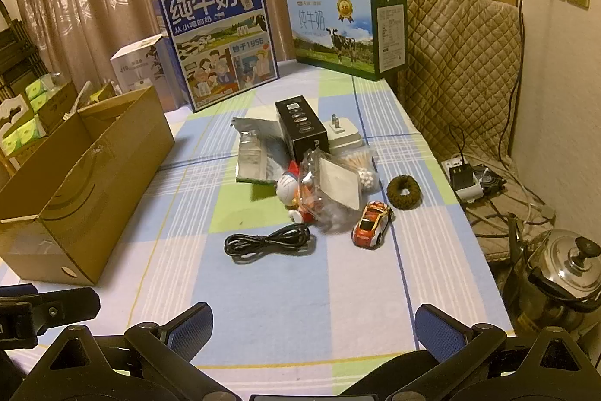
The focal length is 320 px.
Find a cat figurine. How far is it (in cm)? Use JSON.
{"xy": [288, 189], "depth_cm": 37.4}
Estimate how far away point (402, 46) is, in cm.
63.7
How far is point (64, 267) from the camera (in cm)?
32.6
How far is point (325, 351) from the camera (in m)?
0.27
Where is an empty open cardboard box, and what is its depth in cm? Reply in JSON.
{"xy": [77, 198], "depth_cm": 32.0}
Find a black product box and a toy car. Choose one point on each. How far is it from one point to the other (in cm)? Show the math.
Black product box: pixel (301, 129), depth ≈ 38.3 cm
Toy car: pixel (373, 224), depth ≈ 33.9 cm
Difference across the image ≈ 14.1 cm
Depth difference = 38.3 − 33.9 = 4.4 cm
Straight-line distance = √(difference across the image² + depth difference²) = √(14.1² + 4.4²) = 14.8 cm
